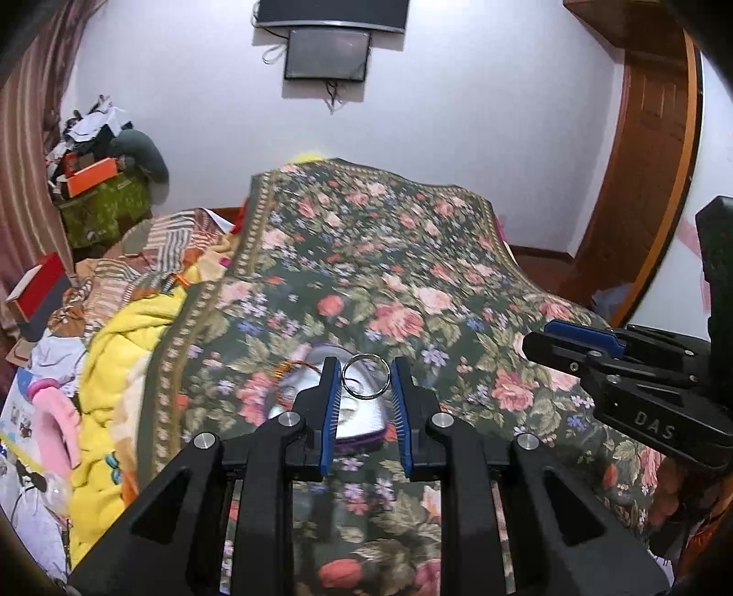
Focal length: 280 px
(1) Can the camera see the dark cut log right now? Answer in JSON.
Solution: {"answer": false}
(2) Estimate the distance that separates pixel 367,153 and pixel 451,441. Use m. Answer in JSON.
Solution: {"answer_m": 1.549}
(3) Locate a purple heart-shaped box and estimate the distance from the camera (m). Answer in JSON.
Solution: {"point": [362, 441], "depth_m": 0.197}
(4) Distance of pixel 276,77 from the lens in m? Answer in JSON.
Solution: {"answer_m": 1.040}
